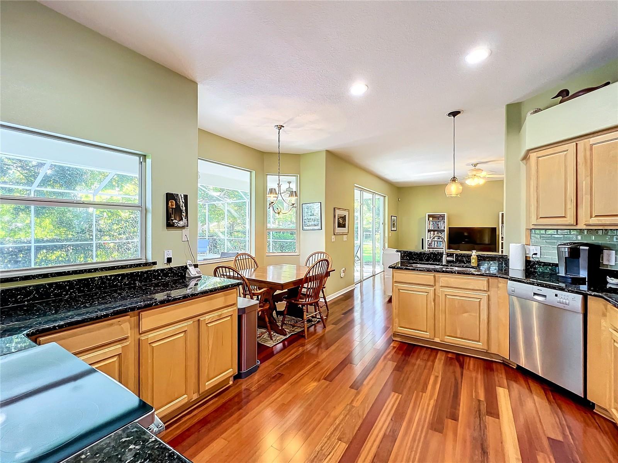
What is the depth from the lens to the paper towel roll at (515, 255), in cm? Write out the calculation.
Opposite edges: (516, 243), (516, 270)
Real size across the line of sight ≈ 28.2 cm
Size in pixels = 270 - 243 = 27 px
Focal length ≈ 270 px
Depth = focal length · real size / size in pixels = 270 · 28.2 / 27 = 282.0 cm
